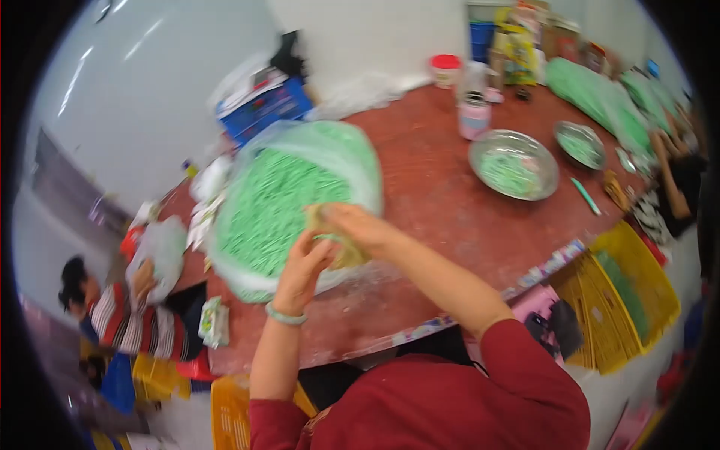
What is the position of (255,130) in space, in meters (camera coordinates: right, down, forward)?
(-0.428, -0.372, 0.765)

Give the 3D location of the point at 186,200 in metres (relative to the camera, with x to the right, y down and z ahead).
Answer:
(-1.273, -0.184, 1.266)

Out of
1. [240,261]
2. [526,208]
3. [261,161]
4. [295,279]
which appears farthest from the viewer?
[261,161]

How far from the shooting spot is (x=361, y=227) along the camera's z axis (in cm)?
33.6

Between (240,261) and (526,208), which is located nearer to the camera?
(526,208)

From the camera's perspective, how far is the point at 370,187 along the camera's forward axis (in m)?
0.587

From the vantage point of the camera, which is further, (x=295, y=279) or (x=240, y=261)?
(x=240, y=261)

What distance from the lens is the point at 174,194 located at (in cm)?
125.0

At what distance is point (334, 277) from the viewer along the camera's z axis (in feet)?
1.606

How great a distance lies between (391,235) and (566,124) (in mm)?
753

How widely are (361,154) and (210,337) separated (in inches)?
28.10

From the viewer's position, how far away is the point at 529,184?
48.7cm

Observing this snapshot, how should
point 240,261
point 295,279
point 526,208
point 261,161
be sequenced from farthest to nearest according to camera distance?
point 261,161
point 240,261
point 526,208
point 295,279

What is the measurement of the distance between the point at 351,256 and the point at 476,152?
16.42 inches

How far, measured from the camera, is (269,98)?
673mm

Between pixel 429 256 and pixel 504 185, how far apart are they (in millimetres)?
343

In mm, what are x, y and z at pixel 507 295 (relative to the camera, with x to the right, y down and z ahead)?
(301, 147, 405)

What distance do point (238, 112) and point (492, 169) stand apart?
862 millimetres

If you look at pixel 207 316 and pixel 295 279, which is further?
pixel 207 316

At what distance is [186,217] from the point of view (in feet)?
4.127

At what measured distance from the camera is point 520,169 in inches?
20.42

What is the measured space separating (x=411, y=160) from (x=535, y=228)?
39.8cm

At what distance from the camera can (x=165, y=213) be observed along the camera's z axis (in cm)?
124.1
